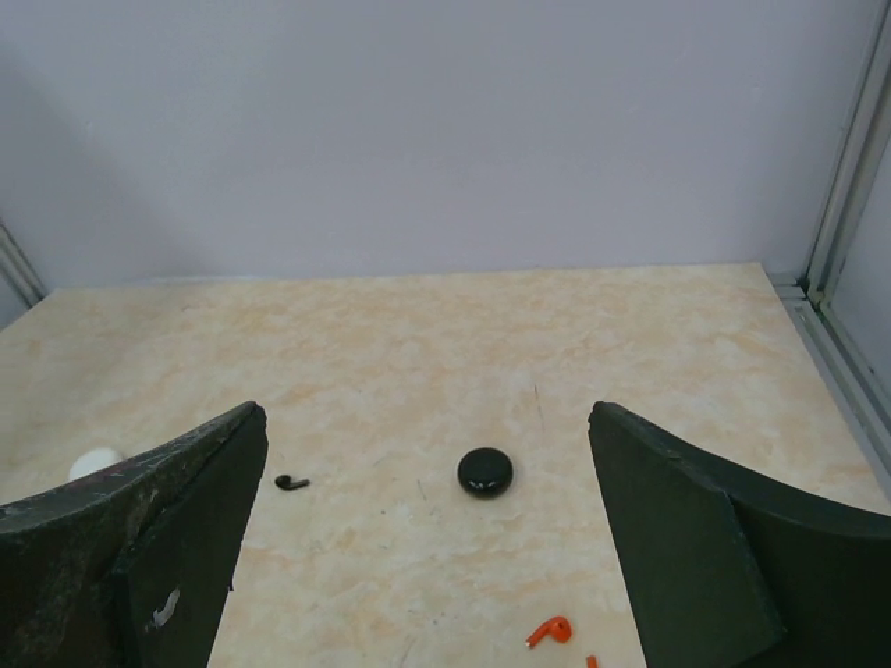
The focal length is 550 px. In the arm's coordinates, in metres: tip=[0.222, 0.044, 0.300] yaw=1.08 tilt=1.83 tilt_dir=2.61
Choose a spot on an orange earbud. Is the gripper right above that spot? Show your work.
Orange earbud: at (558, 626)
Going straight down, the gripper lands: below the image
Error right in the image: about 0.045 m
Error up in the image: about 0.080 m
Image right, in the arm's axes = (cos(yaw), sin(yaw)) = (cos(1.08), sin(1.08)) = (0.471, 0.882)
Image up, in the arm's axes = (-sin(yaw), cos(yaw)) = (-0.882, 0.471)
Move = error right * image right + error up * image up = 0.045 * (0.471, 0.882) + 0.080 * (-0.882, 0.471) = (-0.049, 0.077) m
New position = tip + move = (0.222, 0.044) + (-0.049, 0.077) = (0.173, 0.121) m
Distance to move = sqrt((-0.049)^2 + 0.077^2) = 0.091 m
Lined up (within 0.02 m)? 0.091 >= 0.02, so no
